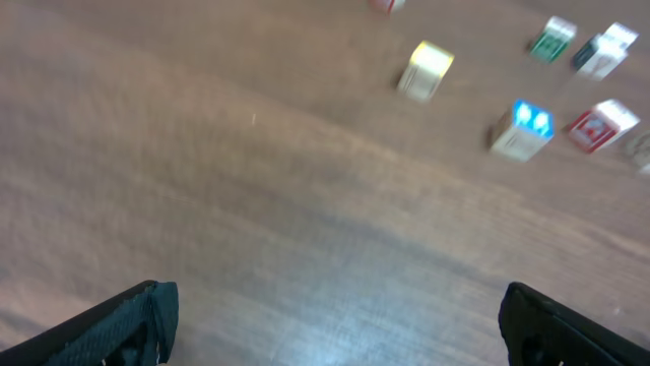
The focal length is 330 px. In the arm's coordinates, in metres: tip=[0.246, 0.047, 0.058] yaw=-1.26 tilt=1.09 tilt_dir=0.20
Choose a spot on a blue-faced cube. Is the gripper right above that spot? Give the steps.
Blue-faced cube: at (522, 132)
Spot straight below the gripper: (290, 344)
Offset right in the picture ~ 0.157 m
Offset up in the picture ~ 0.145 m
Picture right, in the arm's axes = (cos(yaw), sin(yaw)) = (cos(-1.26), sin(-1.26)) = (0.306, -0.952)
Picture up, in the arm's axes = (-sin(yaw), cos(yaw)) = (0.952, 0.306)
Move = offset right * picture right + offset up * picture up = 0.157 * (0.306, -0.952) + 0.145 * (0.952, 0.306) = (0.186, -0.105) m
Target = tip + move = (0.246, 0.047) + (0.186, -0.105) = (0.432, -0.058) m
Distance to move = sqrt(0.186**2 + (-0.105)**2) = 0.214 m
Lined up (within 0.02 m)? 0.214 >= 0.02, so no
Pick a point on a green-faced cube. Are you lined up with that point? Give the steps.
Green-faced cube: at (556, 37)
Spot straight below the gripper: (290, 344)
Offset right in the picture ~ 0.263 m
Offset up in the picture ~ 0.312 m
Picture right, in the arm's axes = (cos(yaw), sin(yaw)) = (cos(-1.26), sin(-1.26)) = (0.306, -0.952)
Picture up, in the arm's axes = (-sin(yaw), cos(yaw)) = (0.952, 0.306)
Move = offset right * picture right + offset up * picture up = 0.263 * (0.306, -0.952) + 0.312 * (0.952, 0.306) = (0.378, -0.155) m
Target = tip + move = (0.246, 0.047) + (0.378, -0.155) = (0.624, -0.108) m
Distance to move = sqrt(0.378**2 + (-0.155)**2) = 0.409 m
Lined up (within 0.02 m)? 0.409 >= 0.02, so no
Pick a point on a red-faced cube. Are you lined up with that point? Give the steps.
Red-faced cube: at (607, 120)
Spot straight below the gripper: (290, 344)
Offset right in the picture ~ 0.248 m
Offset up in the picture ~ 0.176 m
Picture right, in the arm's axes = (cos(yaw), sin(yaw)) = (cos(-1.26), sin(-1.26)) = (0.306, -0.952)
Picture up, in the arm's axes = (-sin(yaw), cos(yaw)) = (0.952, 0.306)
Move = offset right * picture right + offset up * picture up = 0.248 * (0.306, -0.952) + 0.176 * (0.952, 0.306) = (0.243, -0.182) m
Target = tip + move = (0.246, 0.047) + (0.243, -0.182) = (0.489, -0.135) m
Distance to move = sqrt(0.243**2 + (-0.182)**2) = 0.304 m
Lined up (within 0.02 m)? 0.304 >= 0.02, so no
